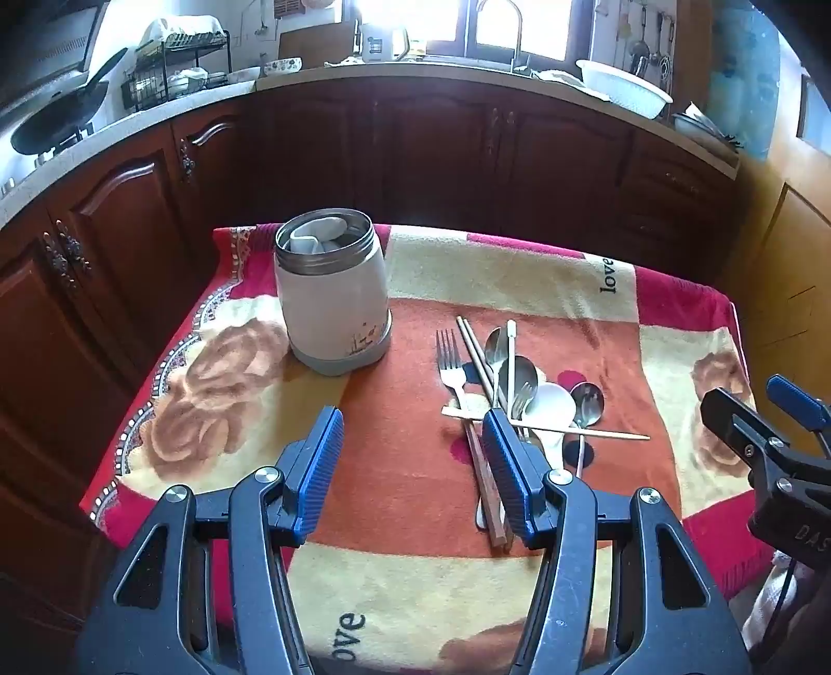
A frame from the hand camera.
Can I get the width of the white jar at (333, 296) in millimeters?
90
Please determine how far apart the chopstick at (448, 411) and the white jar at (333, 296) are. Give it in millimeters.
138
